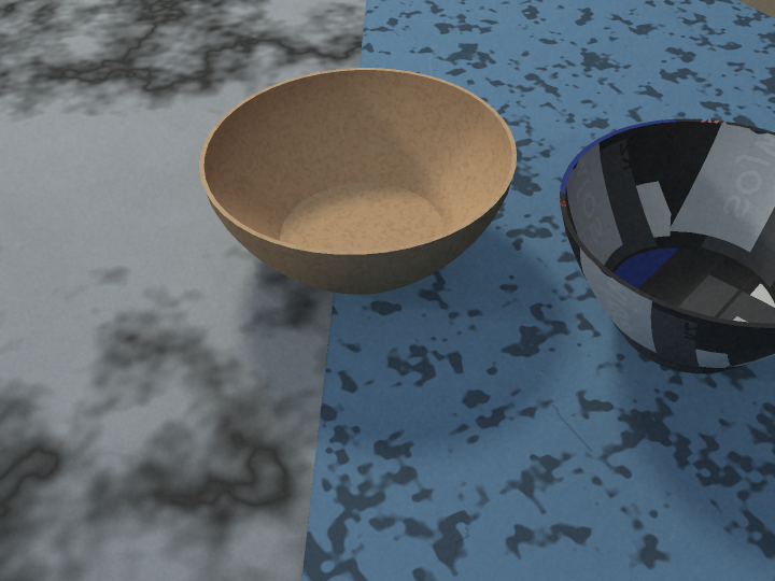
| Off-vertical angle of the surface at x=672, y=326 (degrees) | 21 |
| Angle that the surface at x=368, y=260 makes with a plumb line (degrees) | 8 |
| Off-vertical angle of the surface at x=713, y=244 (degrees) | 32 |
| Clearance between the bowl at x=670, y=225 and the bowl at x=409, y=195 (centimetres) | 1.5 |
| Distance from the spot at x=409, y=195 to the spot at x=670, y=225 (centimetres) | 8.8 |
